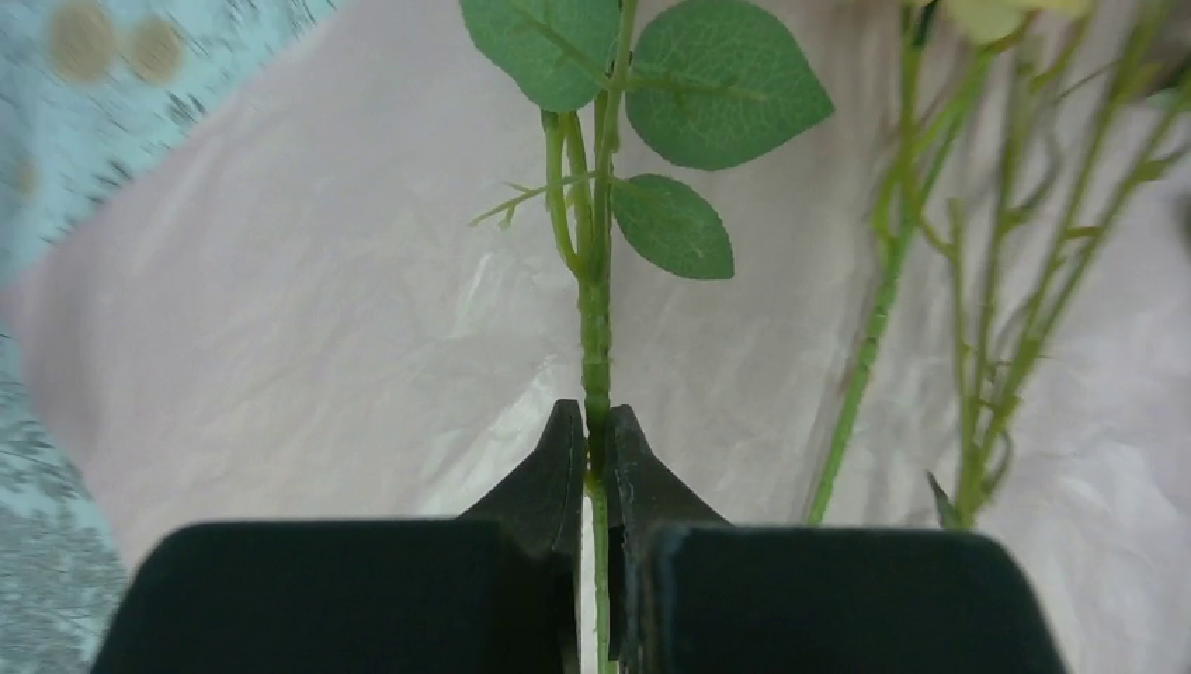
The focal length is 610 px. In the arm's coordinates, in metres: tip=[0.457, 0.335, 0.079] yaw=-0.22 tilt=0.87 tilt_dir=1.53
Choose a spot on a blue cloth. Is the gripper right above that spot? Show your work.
Blue cloth: pixel (117, 66)
Going straight down, the gripper lands at: (641, 390)
Gap right in the picture ≈ -0.224 m
Gap up in the picture ≈ 0.135 m
Picture right, in the arm's axes = (cos(yaw), sin(yaw)) = (cos(-0.22), sin(-0.22)) = (0.976, -0.218)
Picture up, in the arm's axes = (-sin(yaw), cos(yaw)) = (0.218, 0.976)
Move = gap right × picture right + gap up × picture up = -0.224 × (0.976, -0.218) + 0.135 × (0.218, 0.976) = (-0.189, 0.181) m
Goal = tip + move = (0.457, 0.335) + (-0.189, 0.181) = (0.268, 0.516) m
Distance to move = √((-0.189)² + 0.181²) = 0.262 m
Lined up (within 0.02 m)? 0.262 ≥ 0.02, so no
